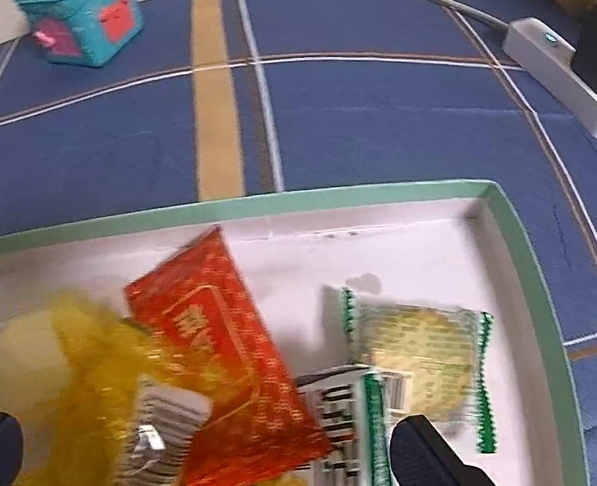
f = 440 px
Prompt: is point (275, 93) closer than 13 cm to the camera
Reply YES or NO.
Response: NO

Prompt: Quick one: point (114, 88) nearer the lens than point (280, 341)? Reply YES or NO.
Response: NO

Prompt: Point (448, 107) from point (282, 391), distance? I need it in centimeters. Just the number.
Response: 23

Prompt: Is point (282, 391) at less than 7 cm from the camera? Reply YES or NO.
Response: NO

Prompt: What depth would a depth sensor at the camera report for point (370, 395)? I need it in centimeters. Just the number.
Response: 14

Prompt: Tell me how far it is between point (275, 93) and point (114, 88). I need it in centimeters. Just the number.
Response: 12

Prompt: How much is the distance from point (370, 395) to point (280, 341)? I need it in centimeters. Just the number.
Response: 7

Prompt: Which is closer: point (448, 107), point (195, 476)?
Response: point (195, 476)

